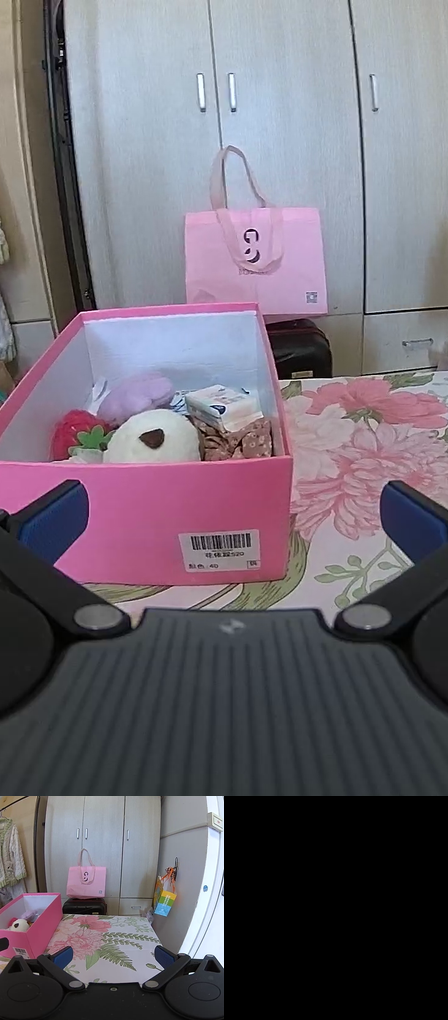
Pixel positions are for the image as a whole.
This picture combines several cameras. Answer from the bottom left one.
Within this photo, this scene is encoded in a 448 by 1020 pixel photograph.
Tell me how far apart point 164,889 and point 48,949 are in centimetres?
75.3

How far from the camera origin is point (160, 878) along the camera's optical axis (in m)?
0.913

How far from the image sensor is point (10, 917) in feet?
1.310

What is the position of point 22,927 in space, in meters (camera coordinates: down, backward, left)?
(0.054, -0.317, 0.272)

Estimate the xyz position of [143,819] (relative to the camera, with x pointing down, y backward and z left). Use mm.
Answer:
(-808, -941, -281)

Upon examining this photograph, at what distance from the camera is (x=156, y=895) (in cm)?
93.9

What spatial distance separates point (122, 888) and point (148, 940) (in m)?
0.827

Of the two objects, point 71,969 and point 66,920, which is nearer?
point 71,969

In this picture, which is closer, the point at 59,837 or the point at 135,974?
the point at 135,974

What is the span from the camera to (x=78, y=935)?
43.1cm

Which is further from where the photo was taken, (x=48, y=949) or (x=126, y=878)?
(x=126, y=878)

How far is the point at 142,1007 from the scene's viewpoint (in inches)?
1.53

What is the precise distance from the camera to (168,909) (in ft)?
2.776

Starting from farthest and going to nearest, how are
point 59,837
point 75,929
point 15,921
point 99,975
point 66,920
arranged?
point 59,837 > point 66,920 > point 75,929 > point 15,921 > point 99,975

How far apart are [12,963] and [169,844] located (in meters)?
1.185

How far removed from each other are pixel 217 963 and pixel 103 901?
1.067m

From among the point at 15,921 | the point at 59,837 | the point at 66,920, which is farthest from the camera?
the point at 59,837

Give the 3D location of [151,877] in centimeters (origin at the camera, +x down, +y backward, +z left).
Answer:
(-29.6, -118.5, -38.1)

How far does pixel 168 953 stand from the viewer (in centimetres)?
9.8

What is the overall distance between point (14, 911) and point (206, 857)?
0.932 m

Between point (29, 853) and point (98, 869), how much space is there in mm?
767

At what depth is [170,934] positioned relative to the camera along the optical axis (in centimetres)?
87.2

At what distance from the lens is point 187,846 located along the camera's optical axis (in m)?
0.654
